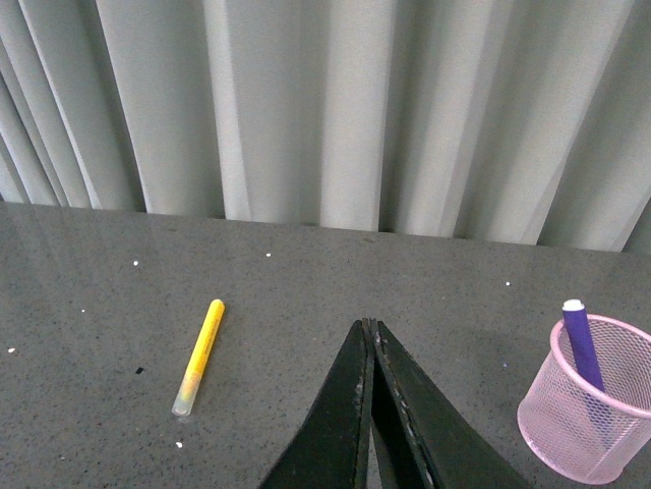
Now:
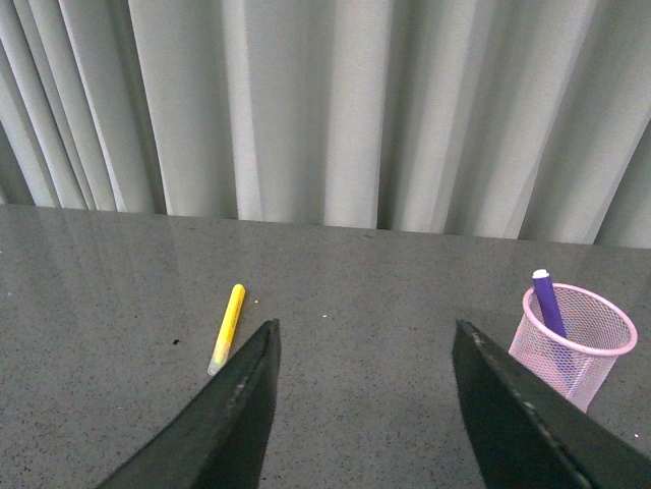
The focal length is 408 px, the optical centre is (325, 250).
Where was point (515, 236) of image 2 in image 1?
[534, 241]
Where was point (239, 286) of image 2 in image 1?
[218, 302]
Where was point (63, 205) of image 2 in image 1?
[32, 200]
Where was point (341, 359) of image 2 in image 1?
hidden
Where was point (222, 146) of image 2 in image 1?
[206, 137]
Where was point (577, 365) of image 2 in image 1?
[619, 425]
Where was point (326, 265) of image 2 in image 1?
[319, 275]
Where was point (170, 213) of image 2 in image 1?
[149, 211]
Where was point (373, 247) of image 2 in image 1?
[373, 253]
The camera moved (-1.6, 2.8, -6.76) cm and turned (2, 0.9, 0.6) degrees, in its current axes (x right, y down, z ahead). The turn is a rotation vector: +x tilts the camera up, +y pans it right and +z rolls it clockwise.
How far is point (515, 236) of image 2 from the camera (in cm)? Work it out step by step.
Match in image 1: (534, 241)
Lens distortion: small
With the camera's turn undone = (534, 241) rotated by (-2, -0.9, -0.6) degrees = (526, 253)
Disparity in y = 253 - 236 = 17 px
Pixels from centre = 253 - 250 = 3 px
Depth = (focal length * move down - pixels from centre * move ahead) / disparity = (408 * 2.8 - 3 * (-6.76)) / 17 = (1142.4 - (-20.28)) / 17 = 1162.68 / 17 = 68.4 cm
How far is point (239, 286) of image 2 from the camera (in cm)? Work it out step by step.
Match in image 1: (218, 302)
Lens distortion: small
With the camera's turn undone = (218, 302) rotated by (-2, -0.9, -0.6) degrees = (211, 318)
Disparity in y = 318 - 286 = 32 px
Pixels from centre = 318 - 250 = 68 px
Depth = (focal length * move down - pixels from centre * move ahead) / disparity = (408 * 2.8 - 68 * (-6.76)) / 32 = (1142.4 - (-459.68)) / 32 = 1602.08 / 32 = 50.1 cm
